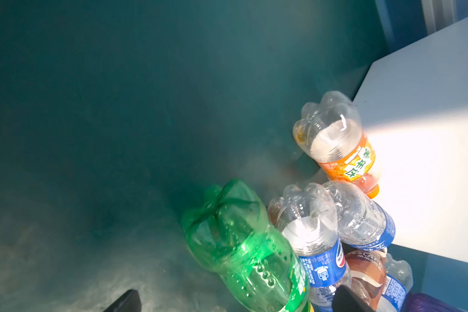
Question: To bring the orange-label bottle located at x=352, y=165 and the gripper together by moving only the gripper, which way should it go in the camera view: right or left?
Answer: right

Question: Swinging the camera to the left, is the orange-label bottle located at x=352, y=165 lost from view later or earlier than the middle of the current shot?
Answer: earlier

